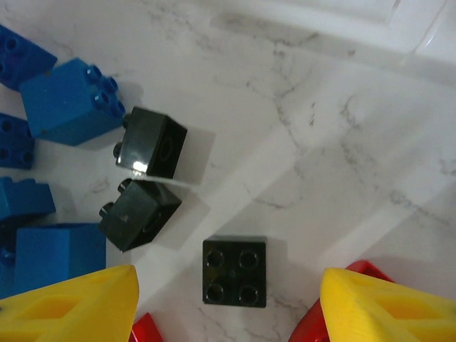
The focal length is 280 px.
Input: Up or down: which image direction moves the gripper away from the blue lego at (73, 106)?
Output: down
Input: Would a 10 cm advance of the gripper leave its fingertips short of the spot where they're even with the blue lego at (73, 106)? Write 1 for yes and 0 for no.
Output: 0
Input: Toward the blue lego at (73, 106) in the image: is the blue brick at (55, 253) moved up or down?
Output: up
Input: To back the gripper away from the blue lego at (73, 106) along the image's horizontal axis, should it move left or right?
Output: right
